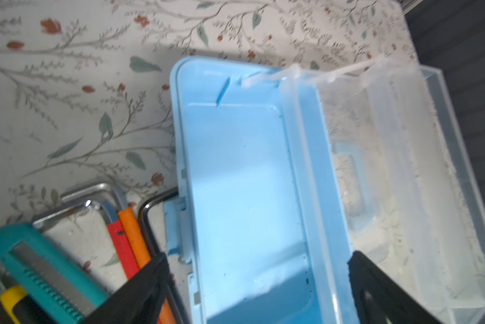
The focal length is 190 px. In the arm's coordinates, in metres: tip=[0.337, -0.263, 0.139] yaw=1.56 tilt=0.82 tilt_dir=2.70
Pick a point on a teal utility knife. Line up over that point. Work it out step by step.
Teal utility knife: at (52, 279)
Going straight down, the gripper lands at: (208, 234)
Offset right in the picture ~ -0.123 m
Offset up in the picture ~ -0.025 m
Picture right, in the arm's axes = (cos(yaw), sin(yaw)) = (cos(1.56), sin(1.56)) = (0.011, 1.000)
Picture up, in the arm's axes = (-sin(yaw), cos(yaw)) = (-1.000, 0.011)
Move = offset right * picture right + offset up * picture up = -0.123 * (0.011, 1.000) + (-0.025) * (-1.000, 0.011) = (0.024, -0.123) m
New position = tip + move = (0.337, -0.263) + (0.024, -0.123) = (0.361, -0.386) m
Distance to move = sqrt(0.024**2 + (-0.123)**2) = 0.125 m
Lined up already (within 0.02 m)? 0.125 >= 0.02, so no
